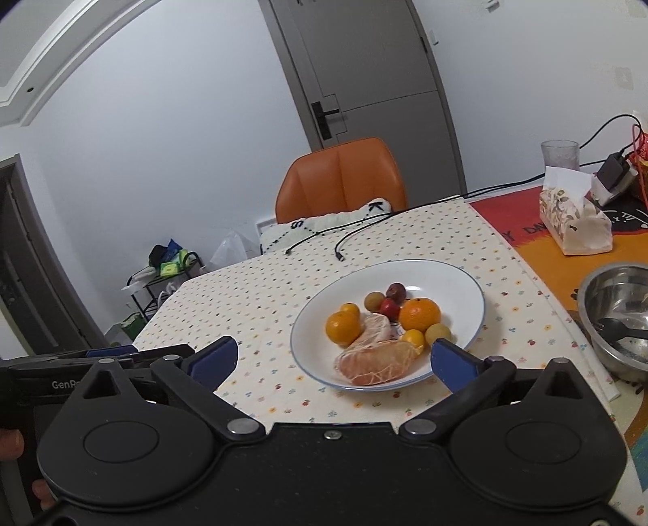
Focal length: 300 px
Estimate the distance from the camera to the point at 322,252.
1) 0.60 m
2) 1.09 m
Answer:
1)
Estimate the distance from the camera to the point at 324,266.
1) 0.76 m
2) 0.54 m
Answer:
2)
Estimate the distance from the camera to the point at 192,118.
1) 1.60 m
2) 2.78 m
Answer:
1)
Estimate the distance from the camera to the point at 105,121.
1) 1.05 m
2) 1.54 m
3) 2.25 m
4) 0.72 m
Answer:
2)
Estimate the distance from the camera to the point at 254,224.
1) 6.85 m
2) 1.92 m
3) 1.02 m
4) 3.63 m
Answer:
2)
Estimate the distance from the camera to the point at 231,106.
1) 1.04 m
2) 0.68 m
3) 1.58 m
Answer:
3)
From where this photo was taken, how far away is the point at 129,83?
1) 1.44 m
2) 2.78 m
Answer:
1)
